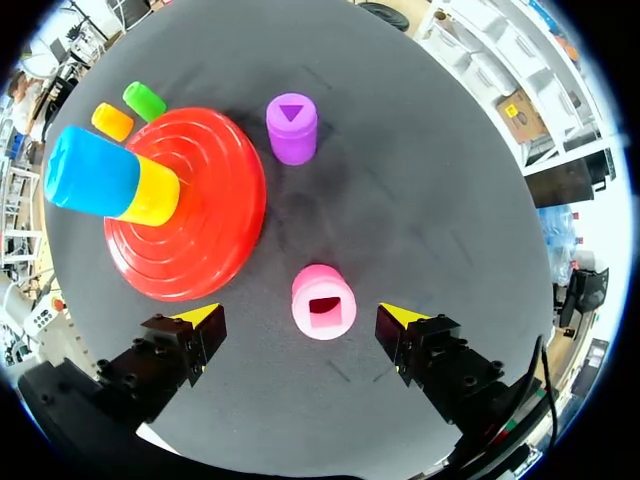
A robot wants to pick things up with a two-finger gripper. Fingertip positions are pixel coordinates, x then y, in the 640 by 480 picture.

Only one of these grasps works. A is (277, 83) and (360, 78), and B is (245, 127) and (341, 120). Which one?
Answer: B

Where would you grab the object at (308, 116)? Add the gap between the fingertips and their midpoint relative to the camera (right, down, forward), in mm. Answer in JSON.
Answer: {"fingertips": [[257, 140], [330, 132]], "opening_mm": 53, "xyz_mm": [-10, -71, 142]}

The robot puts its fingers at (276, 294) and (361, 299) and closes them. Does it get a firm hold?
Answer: Yes

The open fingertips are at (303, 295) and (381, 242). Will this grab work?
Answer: No

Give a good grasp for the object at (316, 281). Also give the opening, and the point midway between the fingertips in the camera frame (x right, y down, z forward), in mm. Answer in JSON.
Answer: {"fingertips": [[279, 305], [359, 282]], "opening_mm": 56, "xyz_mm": [8, 41, 136]}

